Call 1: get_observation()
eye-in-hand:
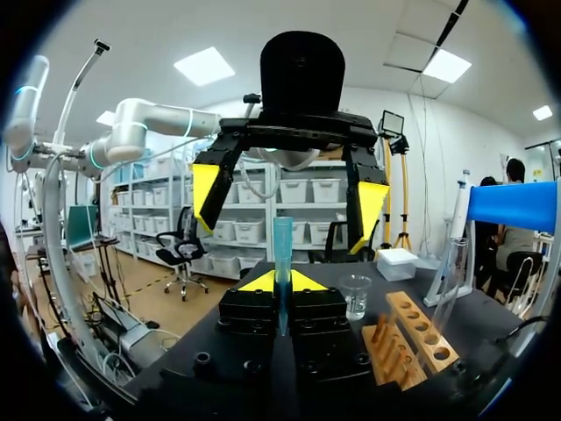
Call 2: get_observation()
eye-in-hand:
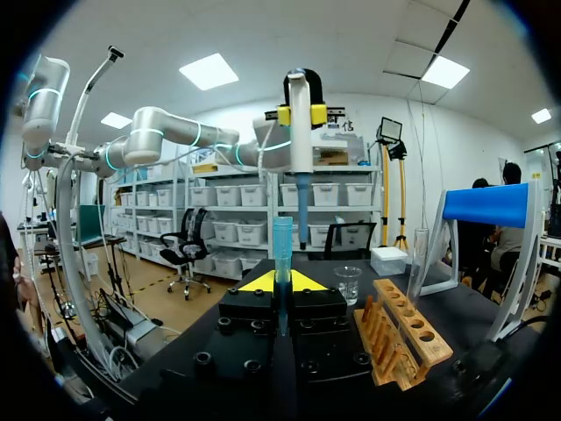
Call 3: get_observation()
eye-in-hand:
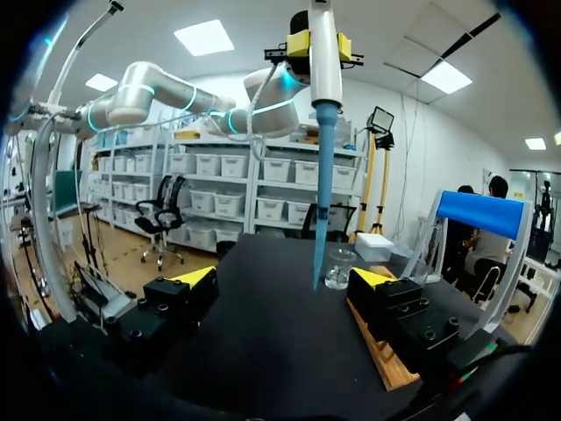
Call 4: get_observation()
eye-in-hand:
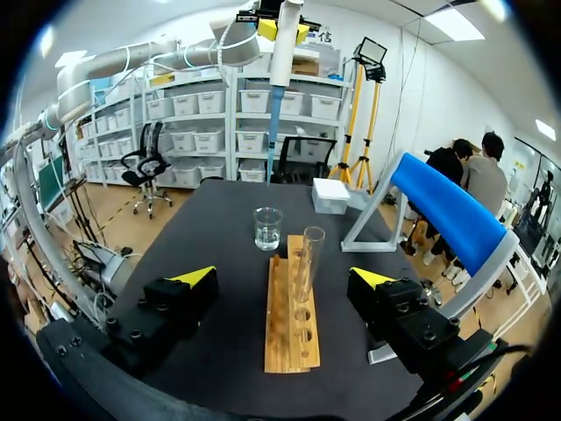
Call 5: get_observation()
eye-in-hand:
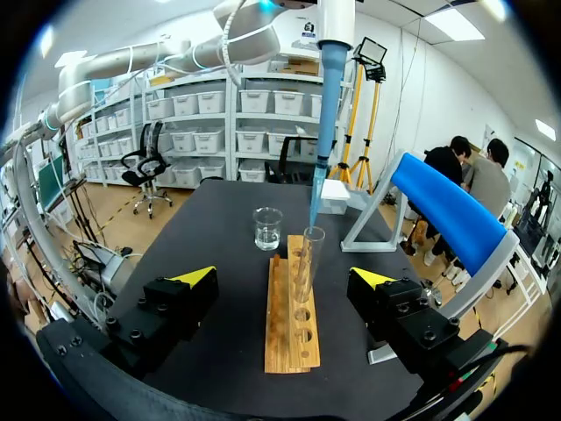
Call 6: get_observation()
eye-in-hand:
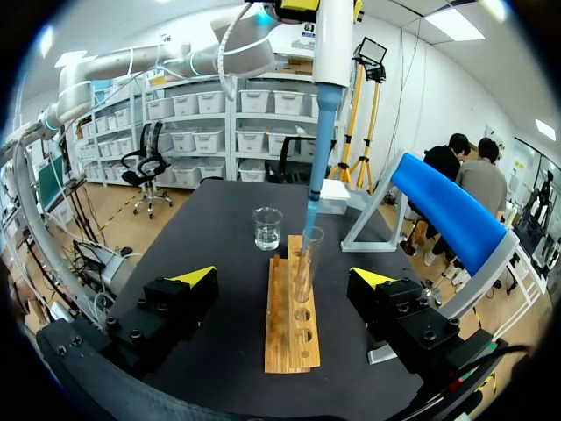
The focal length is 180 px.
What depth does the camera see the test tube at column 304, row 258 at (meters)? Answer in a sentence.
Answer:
It's roughly 0.18 m from the lens.
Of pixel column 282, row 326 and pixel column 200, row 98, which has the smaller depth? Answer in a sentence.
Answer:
Pixel column 282, row 326 is the nearer one.
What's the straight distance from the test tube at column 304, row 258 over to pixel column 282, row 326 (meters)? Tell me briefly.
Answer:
About 0.16 m, straight-line.
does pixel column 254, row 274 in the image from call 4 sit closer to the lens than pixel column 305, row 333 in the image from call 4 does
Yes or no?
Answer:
no
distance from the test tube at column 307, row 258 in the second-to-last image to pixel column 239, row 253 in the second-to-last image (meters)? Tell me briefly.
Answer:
About 0.27 m, straight-line.
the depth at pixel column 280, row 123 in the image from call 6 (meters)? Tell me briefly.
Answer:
Somewhere near 2.02 m.
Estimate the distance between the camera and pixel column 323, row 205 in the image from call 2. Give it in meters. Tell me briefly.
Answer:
Roughly 1.88 m from the viewpoint.
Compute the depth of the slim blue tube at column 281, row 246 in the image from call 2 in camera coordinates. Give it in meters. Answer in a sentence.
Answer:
It's about 0.10 m away.
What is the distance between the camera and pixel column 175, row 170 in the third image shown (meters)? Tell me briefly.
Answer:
Depth: 1.91 m.
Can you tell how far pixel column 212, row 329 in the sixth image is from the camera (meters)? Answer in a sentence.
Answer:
I'd say 0.24 m.
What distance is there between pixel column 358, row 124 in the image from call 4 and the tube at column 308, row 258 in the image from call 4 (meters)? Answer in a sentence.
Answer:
My estimate is 2.32 m.
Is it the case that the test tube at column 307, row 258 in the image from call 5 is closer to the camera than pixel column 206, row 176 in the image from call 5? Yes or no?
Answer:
yes
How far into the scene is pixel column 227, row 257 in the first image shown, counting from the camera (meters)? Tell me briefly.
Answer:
Approximately 2.03 m.
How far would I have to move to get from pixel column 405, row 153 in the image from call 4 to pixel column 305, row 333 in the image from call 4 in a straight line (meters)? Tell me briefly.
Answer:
Approximately 0.35 m.
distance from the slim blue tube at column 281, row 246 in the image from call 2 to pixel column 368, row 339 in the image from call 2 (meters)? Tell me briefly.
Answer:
About 0.28 m.
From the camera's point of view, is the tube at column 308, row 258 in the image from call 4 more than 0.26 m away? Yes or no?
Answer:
no
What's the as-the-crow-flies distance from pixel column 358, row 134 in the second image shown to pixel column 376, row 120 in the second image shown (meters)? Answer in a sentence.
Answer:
I'd say 0.39 m.
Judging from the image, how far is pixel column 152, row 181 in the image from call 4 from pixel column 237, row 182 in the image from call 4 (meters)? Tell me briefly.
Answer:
Straight line: 2.07 m.
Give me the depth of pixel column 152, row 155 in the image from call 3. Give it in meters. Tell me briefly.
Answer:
About 1.90 m from the camera.
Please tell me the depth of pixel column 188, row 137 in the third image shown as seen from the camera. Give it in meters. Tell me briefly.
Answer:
1.94 m, roughly.
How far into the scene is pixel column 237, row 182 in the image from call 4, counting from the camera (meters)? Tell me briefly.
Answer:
Somewhere near 0.73 m.
